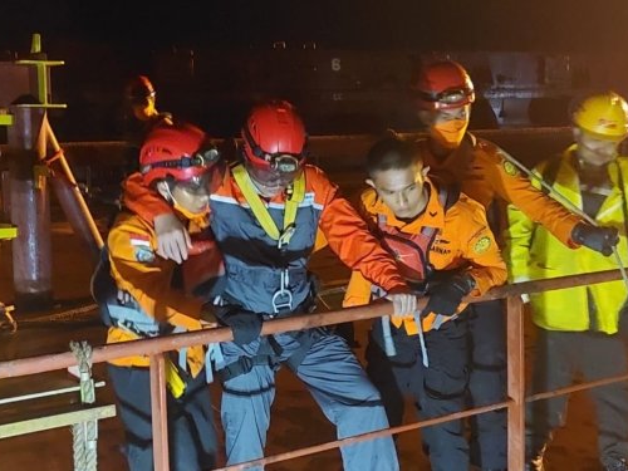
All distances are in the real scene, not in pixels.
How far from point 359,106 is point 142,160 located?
47.1 ft

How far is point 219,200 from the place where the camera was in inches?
140

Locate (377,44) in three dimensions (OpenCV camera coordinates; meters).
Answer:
(1.67, -5.04, 26.15)

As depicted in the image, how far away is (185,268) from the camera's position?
3569 mm

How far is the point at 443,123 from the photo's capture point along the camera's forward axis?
4.28 metres

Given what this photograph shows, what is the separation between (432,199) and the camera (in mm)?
3799

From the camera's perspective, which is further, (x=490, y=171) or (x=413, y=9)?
(x=413, y=9)

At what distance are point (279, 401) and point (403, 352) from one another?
1.99 meters

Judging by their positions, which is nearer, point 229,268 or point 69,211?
point 229,268

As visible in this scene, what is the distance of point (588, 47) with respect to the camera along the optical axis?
26588 millimetres

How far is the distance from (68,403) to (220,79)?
13938 millimetres

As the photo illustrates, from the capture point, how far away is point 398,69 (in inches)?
705

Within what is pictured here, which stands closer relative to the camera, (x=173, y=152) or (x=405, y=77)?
(x=173, y=152)

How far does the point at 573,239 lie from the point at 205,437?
163 cm

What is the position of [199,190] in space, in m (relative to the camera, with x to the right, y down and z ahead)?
(-0.41, -0.16, 3.50)

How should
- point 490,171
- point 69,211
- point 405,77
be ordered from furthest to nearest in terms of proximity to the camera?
point 405,77
point 69,211
point 490,171

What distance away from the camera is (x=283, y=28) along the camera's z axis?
2688 centimetres

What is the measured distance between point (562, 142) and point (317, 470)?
5.29 metres

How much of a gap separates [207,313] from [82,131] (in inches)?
499

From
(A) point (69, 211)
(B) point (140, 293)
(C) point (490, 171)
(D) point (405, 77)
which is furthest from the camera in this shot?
(D) point (405, 77)

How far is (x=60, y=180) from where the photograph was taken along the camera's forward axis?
7.06m

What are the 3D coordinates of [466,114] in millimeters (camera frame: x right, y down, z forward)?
(668, -528, 4337)

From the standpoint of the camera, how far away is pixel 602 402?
14.3 feet
